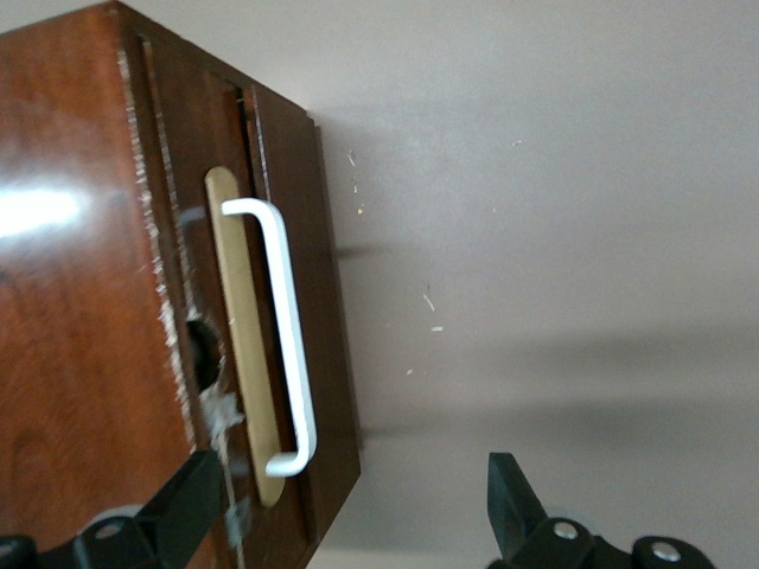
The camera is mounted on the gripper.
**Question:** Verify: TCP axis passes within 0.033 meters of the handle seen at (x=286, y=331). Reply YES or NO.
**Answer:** NO.

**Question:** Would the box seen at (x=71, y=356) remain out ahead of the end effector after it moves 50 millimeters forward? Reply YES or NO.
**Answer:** YES.

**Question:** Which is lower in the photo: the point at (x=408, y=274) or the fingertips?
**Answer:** The fingertips.

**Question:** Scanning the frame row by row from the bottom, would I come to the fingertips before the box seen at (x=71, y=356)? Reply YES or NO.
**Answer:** YES.

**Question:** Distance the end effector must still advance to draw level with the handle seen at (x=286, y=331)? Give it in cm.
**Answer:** 10.0 centimeters.

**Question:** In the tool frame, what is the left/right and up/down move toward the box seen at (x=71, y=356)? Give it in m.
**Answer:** Left 0.152 meters / up 0.021 meters.

